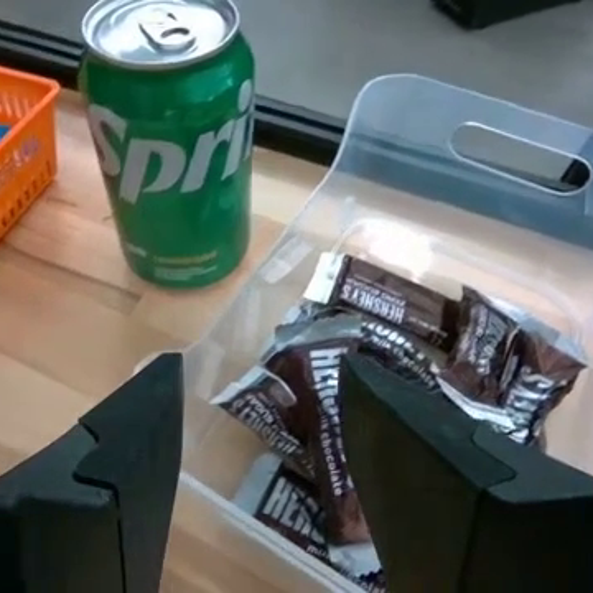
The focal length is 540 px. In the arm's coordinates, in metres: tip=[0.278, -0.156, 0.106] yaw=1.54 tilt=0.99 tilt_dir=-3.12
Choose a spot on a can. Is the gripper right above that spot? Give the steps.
Can: pixel (168, 60)
Spot straight below the gripper: (273, 517)
Offset right in the picture ≈ -0.028 m
Offset up in the picture ≈ 0.112 m
Picture right, in the arm's axes = (cos(yaw), sin(yaw)) = (cos(1.54), sin(1.54)) = (0.031, 1.000)
Picture up, in the arm's axes = (-sin(yaw), cos(yaw)) = (-1.000, 0.031)
Move = offset right × picture right + offset up × picture up = -0.028 × (0.031, 1.000) + 0.112 × (-1.000, 0.031) = (-0.113, -0.025) m
New position = tip + move = (0.278, -0.156) + (-0.113, -0.025) = (0.165, -0.181) m
Distance to move = √((-0.113)² + (-0.025)²) = 0.116 m
Lined up (within 0.02 m)? 0.116 ≥ 0.02, so no
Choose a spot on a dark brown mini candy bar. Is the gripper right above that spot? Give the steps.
Dark brown mini candy bar: pixel (351, 285)
Spot straight below the gripper: (273, 517)
Offset right in the picture ≈ 0.040 m
Offset up in the picture ≈ 0.098 m
Picture right, in the arm's axes = (cos(yaw), sin(yaw)) = (cos(1.54), sin(1.54)) = (0.031, 1.000)
Picture up, in the arm's axes = (-sin(yaw), cos(yaw)) = (-1.000, 0.031)
Move = offset right × picture right + offset up × picture up = 0.040 × (0.031, 1.000) + 0.098 × (-1.000, 0.031) = (-0.097, 0.043) m
New position = tip + move = (0.278, -0.156) + (-0.097, 0.043) = (0.181, -0.113) m
Distance to move = √((-0.097)² + 0.043²) = 0.106 m
Lined up (within 0.02 m)? 0.106 ≥ 0.02, so no
